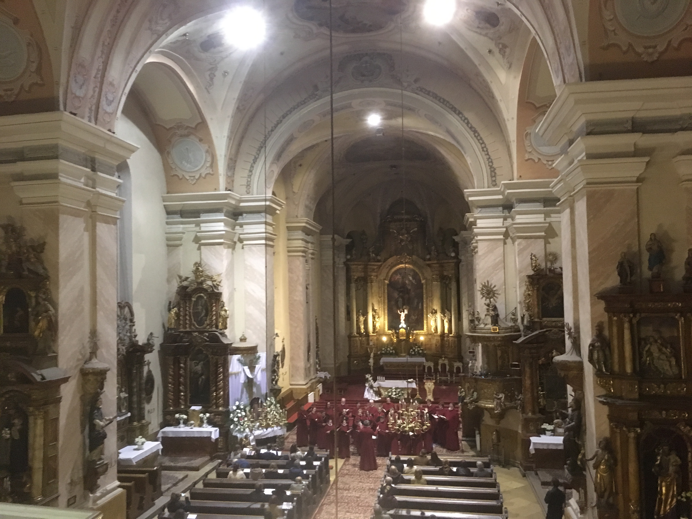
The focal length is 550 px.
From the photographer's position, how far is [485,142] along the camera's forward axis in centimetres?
1242

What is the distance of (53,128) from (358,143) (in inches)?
522

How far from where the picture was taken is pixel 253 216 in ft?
43.0

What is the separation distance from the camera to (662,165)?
612cm

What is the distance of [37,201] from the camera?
6.58 meters

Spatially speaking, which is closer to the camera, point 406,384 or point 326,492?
point 326,492

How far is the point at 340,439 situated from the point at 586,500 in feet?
21.5

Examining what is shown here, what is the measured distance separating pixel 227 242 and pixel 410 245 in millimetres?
12122

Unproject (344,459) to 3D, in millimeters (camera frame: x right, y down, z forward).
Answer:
(-25, 4509, 12461)

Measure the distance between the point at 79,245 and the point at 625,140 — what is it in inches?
259

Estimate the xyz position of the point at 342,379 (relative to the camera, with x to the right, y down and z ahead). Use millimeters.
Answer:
(-138, 4716, 21703)

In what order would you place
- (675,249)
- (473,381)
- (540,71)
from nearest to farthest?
1. (675,249)
2. (540,71)
3. (473,381)

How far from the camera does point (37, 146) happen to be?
6.63 metres

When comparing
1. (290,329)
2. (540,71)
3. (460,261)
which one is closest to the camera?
(540,71)

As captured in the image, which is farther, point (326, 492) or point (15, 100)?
point (326, 492)

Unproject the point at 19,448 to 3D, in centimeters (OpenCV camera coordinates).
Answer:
(-370, 214, 627)

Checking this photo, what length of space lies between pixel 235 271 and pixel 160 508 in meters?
5.69

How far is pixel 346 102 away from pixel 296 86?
125 cm

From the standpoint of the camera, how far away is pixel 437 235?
23516 mm

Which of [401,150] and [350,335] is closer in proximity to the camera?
[401,150]

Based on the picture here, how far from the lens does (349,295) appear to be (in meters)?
23.4

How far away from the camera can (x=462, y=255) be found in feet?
73.8

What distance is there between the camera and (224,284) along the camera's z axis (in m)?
12.6
